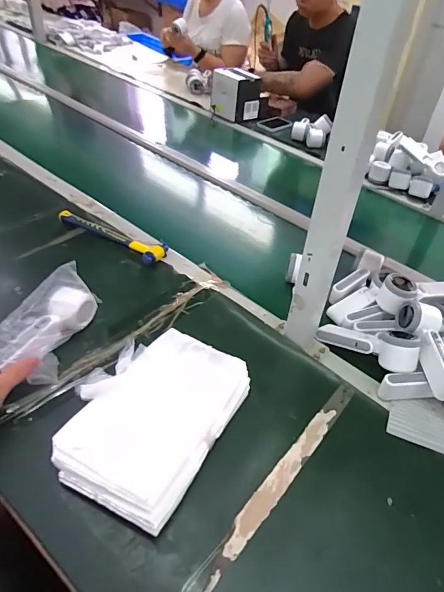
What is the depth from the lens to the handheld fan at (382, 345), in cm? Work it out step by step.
Opposite edges: (316, 338), (420, 350)
Actual size parallel to the image plane ≈ 16.9 cm
Size in the image = √((420 - 316)² + (350 - 338)²) = 105 px
Focal length ≈ 390 px
Depth = focal length × actual size / size in the image = 390 × 16.9 / 105 = 62.8 cm
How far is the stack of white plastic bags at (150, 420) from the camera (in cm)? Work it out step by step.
Opposite edges: (195, 339), (94, 501)
Actual size parallel to the image plane ≈ 24.6 cm
Size in the image = √((195 - 94)² + (501 - 339)²) = 191 px
Depth = focal length × actual size / size in the image = 390 × 24.6 / 191 = 50.2 cm
